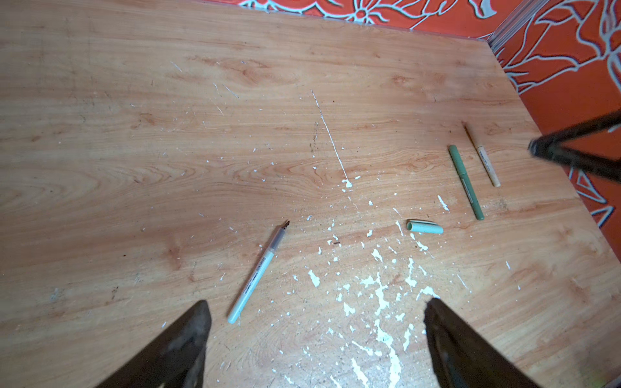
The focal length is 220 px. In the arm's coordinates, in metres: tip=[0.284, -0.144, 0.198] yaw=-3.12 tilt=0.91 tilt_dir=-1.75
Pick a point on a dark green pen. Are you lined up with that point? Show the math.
Dark green pen: pixel (453, 151)
Going straight down, the gripper lands at: (274, 299)
Error right in the image ≈ 0.324 m
Error up in the image ≈ 0.234 m
Image right, in the arm's axes = (cos(yaw), sin(yaw)) = (cos(-3.12), sin(-3.12)) = (-1.000, -0.022)
Image up, in the arm's axes = (-sin(yaw), cos(yaw)) = (0.022, -1.000)
Move = error right × image right + error up × image up = 0.324 × (-1.000, -0.022) + 0.234 × (0.022, -1.000) = (-0.319, -0.241) m
Target = tip + move = (0.284, -0.144) + (-0.319, -0.241) = (-0.035, -0.385) m
Length of the move = √((-0.319)² + (-0.241)²) = 0.400 m
Lined up (within 0.02 m)? 0.400 ≥ 0.02, so no
